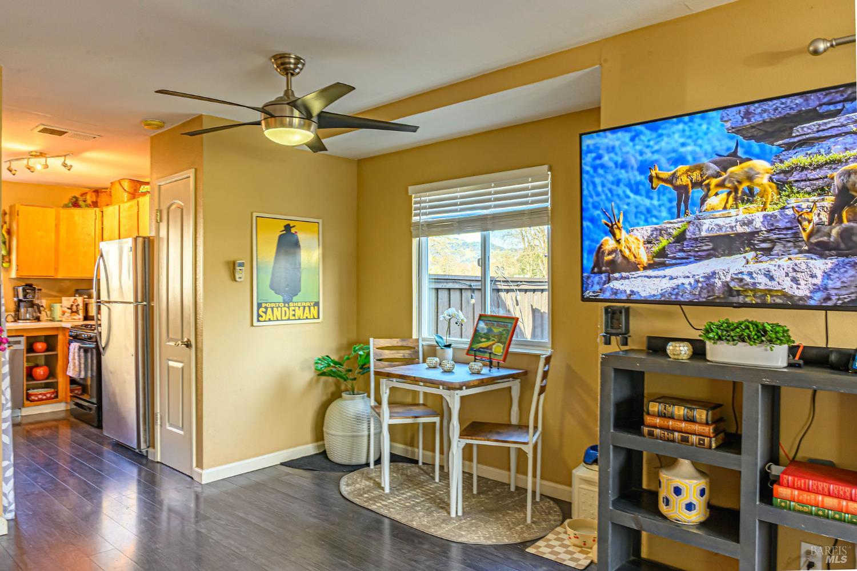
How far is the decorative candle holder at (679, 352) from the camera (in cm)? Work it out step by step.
Edge pixels: (666, 351), (692, 351)
True size ~ 10.6 cm
Apparent size = 692 - 666 = 26 px
Focal length ~ 570 px
Distance from the camera = focal length * true size / apparent size = 570 * 10.6 / 26 = 232.4 cm
